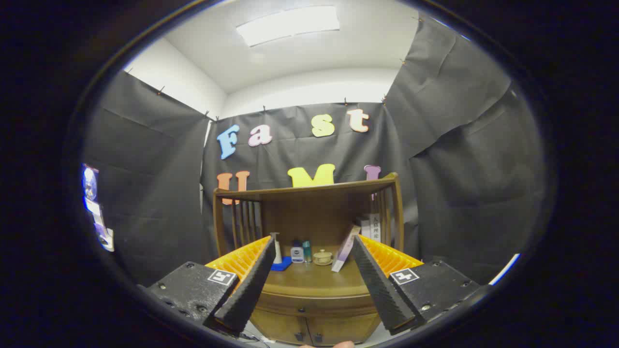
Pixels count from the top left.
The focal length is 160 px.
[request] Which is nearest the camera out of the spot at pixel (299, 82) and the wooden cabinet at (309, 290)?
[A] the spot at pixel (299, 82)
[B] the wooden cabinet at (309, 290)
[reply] B
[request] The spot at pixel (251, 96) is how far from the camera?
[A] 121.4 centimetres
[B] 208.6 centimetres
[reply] B
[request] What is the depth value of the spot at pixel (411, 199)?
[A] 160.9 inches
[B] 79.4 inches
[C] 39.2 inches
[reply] C
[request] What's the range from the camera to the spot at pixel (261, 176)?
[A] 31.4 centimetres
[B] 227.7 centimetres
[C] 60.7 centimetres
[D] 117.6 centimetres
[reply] D
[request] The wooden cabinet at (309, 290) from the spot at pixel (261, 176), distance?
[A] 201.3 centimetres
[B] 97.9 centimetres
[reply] B
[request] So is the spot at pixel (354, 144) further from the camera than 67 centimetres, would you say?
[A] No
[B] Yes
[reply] B
